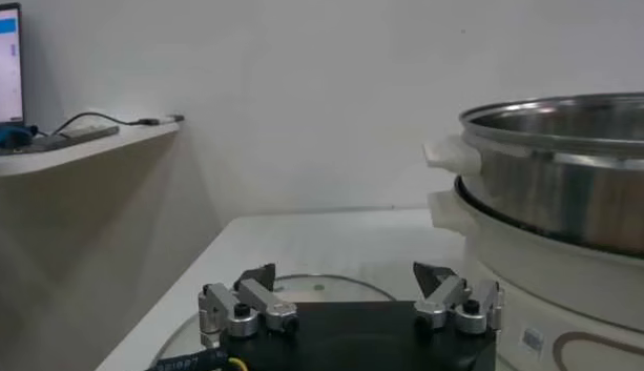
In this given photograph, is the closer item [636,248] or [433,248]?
[636,248]

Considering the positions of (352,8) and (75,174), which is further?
(75,174)

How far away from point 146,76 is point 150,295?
20.67 inches

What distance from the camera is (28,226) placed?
84.3cm

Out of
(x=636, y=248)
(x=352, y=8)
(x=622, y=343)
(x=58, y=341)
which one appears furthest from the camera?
(x=58, y=341)

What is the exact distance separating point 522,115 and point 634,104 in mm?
117

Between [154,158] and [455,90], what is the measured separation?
62.1cm

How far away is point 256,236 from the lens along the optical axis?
63.9 cm

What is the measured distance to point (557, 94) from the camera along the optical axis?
59.3 cm

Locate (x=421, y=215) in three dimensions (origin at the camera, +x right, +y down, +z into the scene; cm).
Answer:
(19.1, 5.8, 65.6)

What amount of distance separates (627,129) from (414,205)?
364mm

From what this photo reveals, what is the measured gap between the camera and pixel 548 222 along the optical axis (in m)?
0.24

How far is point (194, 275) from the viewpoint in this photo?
0.53 meters

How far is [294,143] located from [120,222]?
0.46 m

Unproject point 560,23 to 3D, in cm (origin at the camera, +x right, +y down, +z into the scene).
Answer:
(39.2, -26.6, 55.6)

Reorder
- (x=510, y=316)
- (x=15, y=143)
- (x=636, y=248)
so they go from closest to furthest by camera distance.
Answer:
(x=636, y=248) < (x=510, y=316) < (x=15, y=143)

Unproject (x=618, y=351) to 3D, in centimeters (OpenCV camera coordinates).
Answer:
(20.3, 11.4, 23.0)

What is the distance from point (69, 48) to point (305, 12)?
1.591 ft

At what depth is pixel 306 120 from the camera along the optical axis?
2.207 ft

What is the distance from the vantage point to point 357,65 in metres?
0.63

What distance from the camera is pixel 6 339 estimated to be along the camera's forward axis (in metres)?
0.98

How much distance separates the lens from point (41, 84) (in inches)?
28.73

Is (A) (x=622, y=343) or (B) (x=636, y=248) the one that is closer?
(B) (x=636, y=248)
